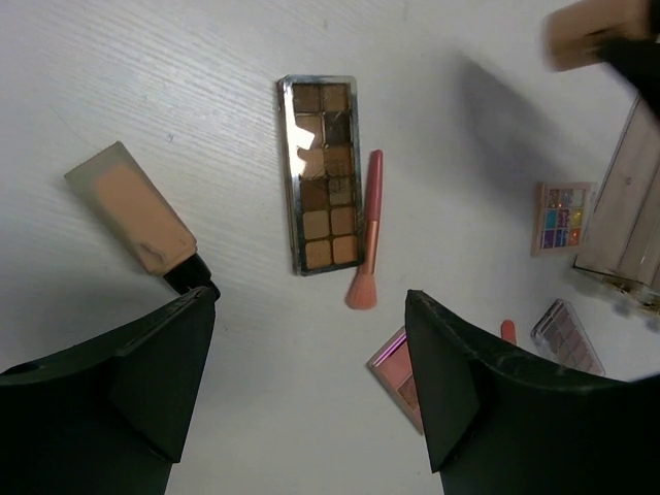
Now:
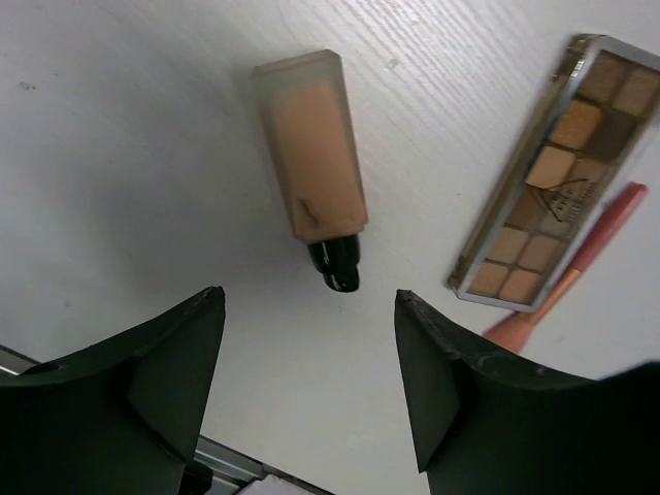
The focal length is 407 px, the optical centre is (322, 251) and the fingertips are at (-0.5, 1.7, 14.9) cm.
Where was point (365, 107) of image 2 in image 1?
[165, 173]
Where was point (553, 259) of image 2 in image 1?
[354, 220]
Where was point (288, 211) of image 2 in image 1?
[134, 257]
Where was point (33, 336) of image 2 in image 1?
out of view
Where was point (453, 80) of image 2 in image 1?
[216, 133]
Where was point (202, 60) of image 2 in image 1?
[25, 182]
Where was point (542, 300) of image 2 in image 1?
[365, 252]
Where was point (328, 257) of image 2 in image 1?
[183, 280]
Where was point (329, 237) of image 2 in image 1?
[176, 264]
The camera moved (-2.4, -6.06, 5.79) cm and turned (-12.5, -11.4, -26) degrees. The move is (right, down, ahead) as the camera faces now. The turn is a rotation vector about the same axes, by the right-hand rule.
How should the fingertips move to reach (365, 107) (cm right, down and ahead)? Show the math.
Match in image 1: (165, 173)
Lens distortion: small
Corrected for the turn = (165, 173) rotated by (12.5, 11.4, 26) degrees = (312, 37)
Parallax in y = 37 - 107 = -70 px
Pixels from centre = 37 - 251 = -214 px
Depth = (focal length * move down - pixels from centre * move ahead) / parallax = (407 * (-6.06) - (-214) * 5.79) / (-70) = (-2466.42 - (-1239.06)) / (-70) = -1227.36 / (-70) = 17.5 cm
Right of the camera = (x - centre x) * depth / focal length = (365 - 322) * 17.5 / 407 = 1.8 cm
Down from the camera = (y - centre y) * depth / focal length = (107 - 251) * 17.5 / 407 = -6.2 cm
Offset = (right, down, depth) - fingertips = (1.8, -6.2, 17.5) - (-0.5, 1.7, 14.9) = (2.3, -7.9, 2.6) cm
Between the fingers? no
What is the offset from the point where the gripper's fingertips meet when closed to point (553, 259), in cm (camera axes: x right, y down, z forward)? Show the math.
Match in image 1: (354, 220)
Lens distortion: small
Corrected for the turn = (354, 220) rotated by (12.5, 11.4, 26) degrees = (470, 166)
Parallax in y = 166 - 259 = -93 px
Pixels from centre = 166 - 251 = -85 px
Depth = (focal length * move down - pixels from centre * move ahead) / parallax = (407 * (-6.06) - (-85) * 5.79) / (-93) = (-2466.42 - (-492.15)) / (-93) = -1974.27 / (-93) = 21.2 cm
Right of the camera = (x - centre x) * depth / focal length = (553 - 322) * 21.2 / 407 = 12.0 cm
Down from the camera = (y - centre y) * depth / focal length = (259 - 251) * 21.2 / 407 = 0.4 cm
Offset = (right, down, depth) - fingertips = (12.0, 0.4, 21.2) - (-0.5, 1.7, 14.9) = (12.5, -1.3, 6.3) cm
Between the fingers? no
